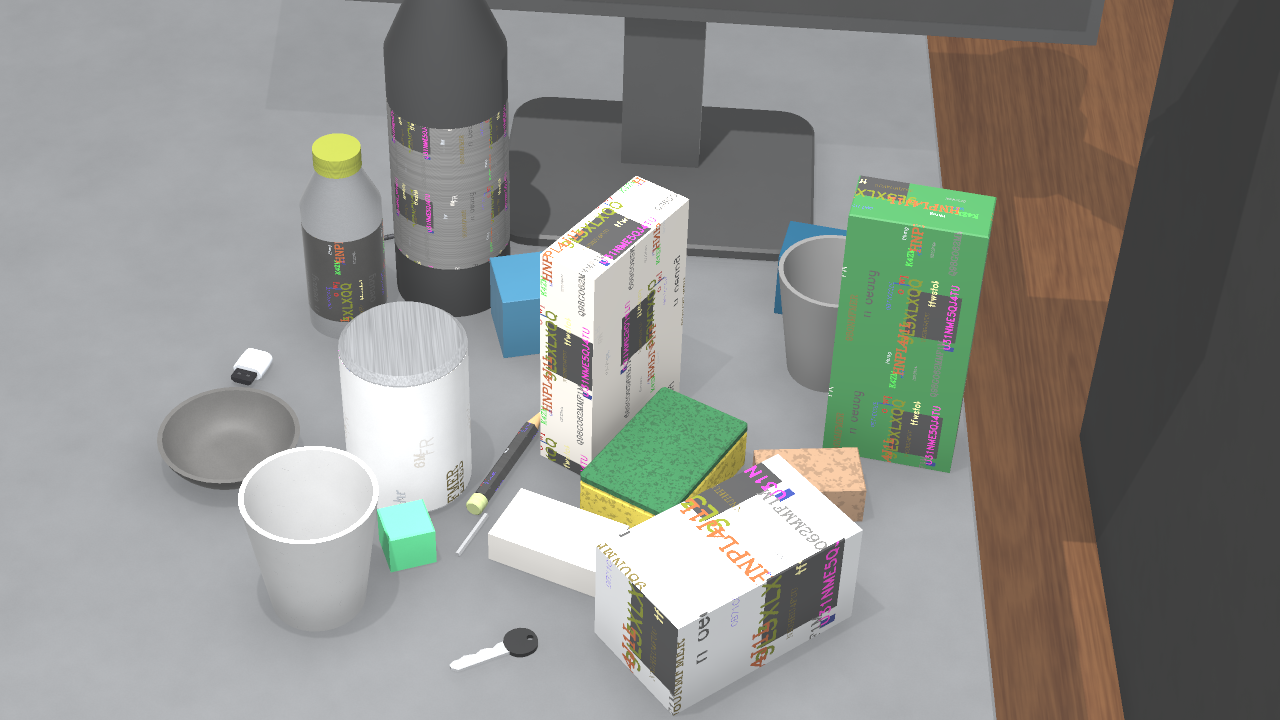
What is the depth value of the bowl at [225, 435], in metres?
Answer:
1.34 metres
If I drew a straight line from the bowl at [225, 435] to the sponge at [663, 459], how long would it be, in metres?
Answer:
0.27 metres
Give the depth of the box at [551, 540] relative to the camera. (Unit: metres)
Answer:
1.25 metres
